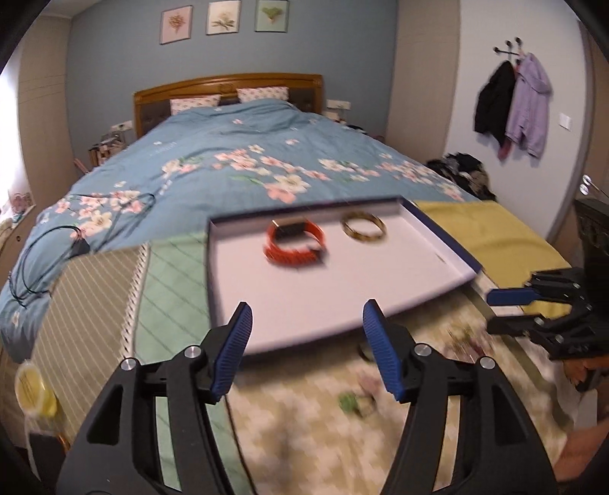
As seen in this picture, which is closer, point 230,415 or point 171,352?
point 230,415

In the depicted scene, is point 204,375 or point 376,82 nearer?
point 204,375

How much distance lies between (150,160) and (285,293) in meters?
0.945

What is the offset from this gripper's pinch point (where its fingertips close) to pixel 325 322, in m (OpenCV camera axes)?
(0.017, 0.035, 0.075)

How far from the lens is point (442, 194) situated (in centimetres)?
70.5

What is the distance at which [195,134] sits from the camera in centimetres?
103.8

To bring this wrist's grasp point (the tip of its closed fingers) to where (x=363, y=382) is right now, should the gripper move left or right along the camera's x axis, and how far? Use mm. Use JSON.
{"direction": "right", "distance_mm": 45}

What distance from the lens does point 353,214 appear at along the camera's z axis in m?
0.343

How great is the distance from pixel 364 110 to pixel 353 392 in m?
2.710

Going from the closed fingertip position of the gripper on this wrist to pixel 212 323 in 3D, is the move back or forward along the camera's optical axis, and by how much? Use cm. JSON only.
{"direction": "forward", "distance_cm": 3.2}

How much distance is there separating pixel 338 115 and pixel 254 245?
7.881ft

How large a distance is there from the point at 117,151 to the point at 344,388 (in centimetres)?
251.2

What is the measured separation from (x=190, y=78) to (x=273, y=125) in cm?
111.4

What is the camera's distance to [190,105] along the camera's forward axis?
153.4 centimetres

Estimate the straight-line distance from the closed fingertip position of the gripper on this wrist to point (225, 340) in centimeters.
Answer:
5.7

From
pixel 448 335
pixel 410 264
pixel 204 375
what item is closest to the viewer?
pixel 204 375

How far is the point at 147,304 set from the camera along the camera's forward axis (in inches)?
7.76

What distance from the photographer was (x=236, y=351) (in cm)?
8.9

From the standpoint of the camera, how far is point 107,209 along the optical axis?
1.800ft

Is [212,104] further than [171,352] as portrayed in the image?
Yes

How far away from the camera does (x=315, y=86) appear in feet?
6.195

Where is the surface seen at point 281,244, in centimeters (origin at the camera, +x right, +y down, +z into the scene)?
(-3.1, -0.1, 28.8)

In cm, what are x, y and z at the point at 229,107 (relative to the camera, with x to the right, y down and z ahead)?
(-63.3, -112.5, 159.7)

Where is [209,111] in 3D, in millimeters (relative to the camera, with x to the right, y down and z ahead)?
(-769, -1058, 1525)

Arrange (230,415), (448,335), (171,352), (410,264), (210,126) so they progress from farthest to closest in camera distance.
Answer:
(210,126) → (410,264) → (448,335) → (171,352) → (230,415)

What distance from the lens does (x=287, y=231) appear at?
29.0 centimetres
